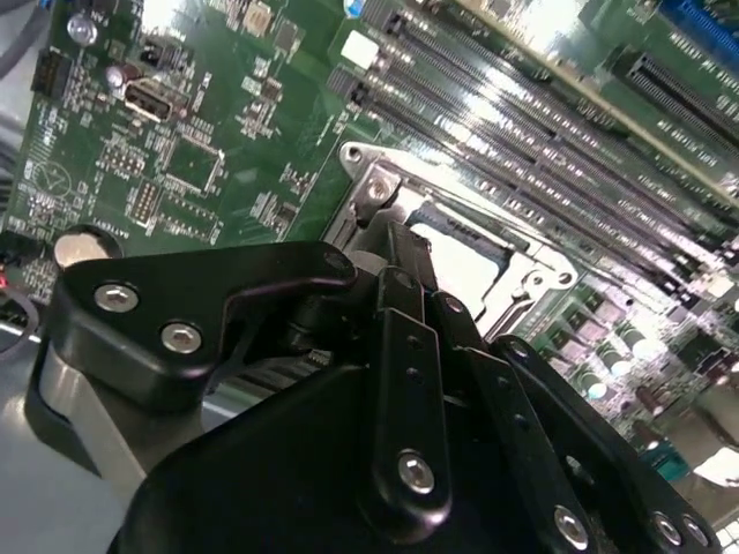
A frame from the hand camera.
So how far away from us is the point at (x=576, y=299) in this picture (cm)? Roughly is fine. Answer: 19 cm
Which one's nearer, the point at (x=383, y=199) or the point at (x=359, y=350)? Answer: The point at (x=359, y=350)
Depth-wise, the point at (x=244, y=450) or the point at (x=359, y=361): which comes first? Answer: The point at (x=244, y=450)
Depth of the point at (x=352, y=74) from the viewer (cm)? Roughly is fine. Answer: 13 cm
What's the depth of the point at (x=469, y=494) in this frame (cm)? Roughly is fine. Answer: 7 cm
